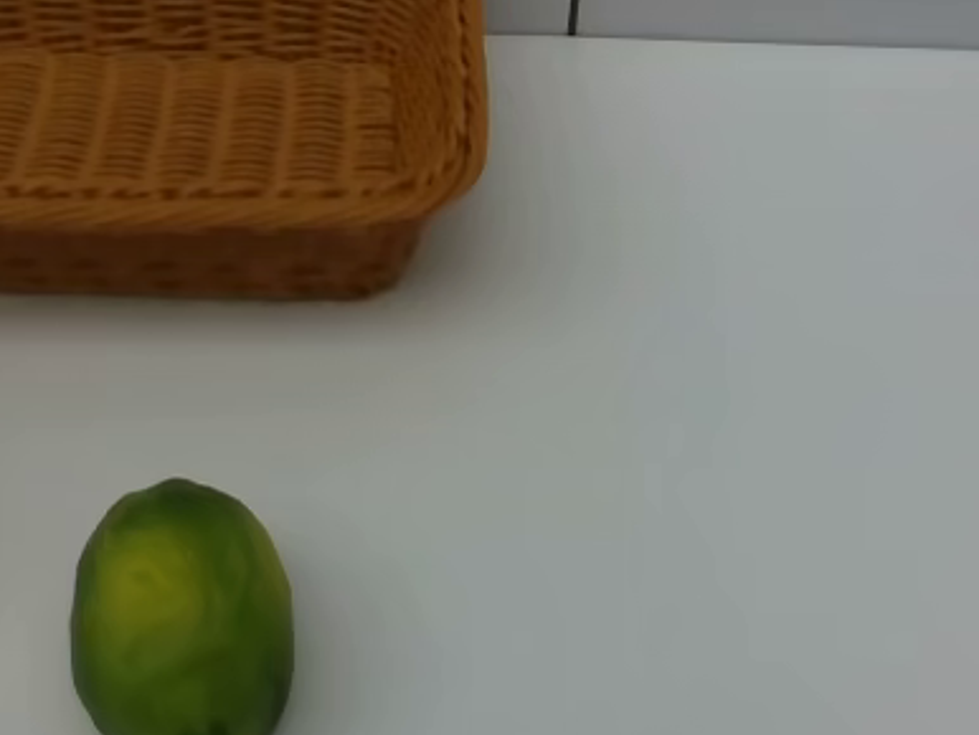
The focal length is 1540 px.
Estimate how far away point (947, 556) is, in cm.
47.9
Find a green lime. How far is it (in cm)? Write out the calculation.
Position in the image: (186, 627)
Opposite edges: (69, 628), (292, 628)
Span in pixels = 292 - 69 = 223 px
Physical span ~ 5.7 cm
Depth = focal length * physical span / span in pixels = 1540 * 5.7 / 223 = 39.4 cm
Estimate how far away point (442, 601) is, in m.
0.46
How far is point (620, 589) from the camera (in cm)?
46.8
